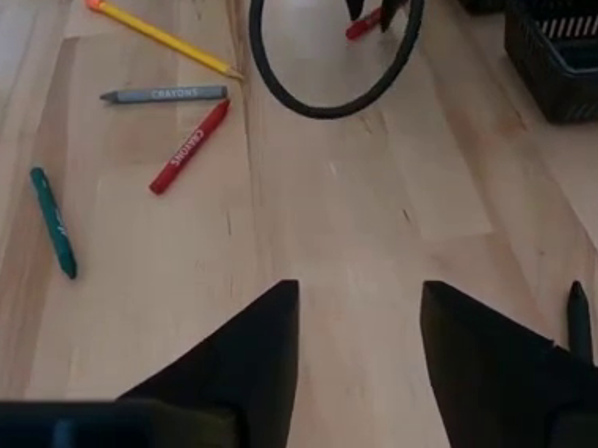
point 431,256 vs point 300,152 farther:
point 300,152
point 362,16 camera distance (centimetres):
41.8
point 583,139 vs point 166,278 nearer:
point 166,278
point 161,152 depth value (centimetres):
33.3
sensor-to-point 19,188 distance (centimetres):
31.9
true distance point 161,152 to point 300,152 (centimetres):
8.9
